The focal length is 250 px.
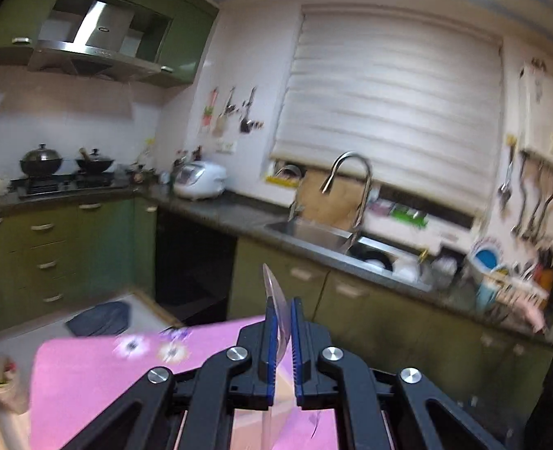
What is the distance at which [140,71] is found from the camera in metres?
1.290

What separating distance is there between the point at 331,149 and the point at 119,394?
151.3cm

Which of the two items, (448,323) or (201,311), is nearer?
(448,323)

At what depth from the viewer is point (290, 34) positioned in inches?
56.29

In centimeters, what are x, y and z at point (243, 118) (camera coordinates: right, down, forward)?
(-23.0, -74.5, 165.0)

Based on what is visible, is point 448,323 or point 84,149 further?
point 84,149

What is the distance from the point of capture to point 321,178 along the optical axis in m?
1.453

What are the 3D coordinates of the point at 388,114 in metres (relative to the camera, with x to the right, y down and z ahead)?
(0.644, -0.657, 1.275)

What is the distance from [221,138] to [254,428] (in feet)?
5.943

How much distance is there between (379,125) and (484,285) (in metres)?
1.039

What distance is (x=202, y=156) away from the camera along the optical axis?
1.840 m

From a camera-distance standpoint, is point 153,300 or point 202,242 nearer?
point 202,242

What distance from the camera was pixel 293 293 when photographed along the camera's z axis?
957mm

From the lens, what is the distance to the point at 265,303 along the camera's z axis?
1.026m

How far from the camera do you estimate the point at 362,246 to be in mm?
1146

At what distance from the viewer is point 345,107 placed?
1.388m

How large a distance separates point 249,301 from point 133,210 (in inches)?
39.69
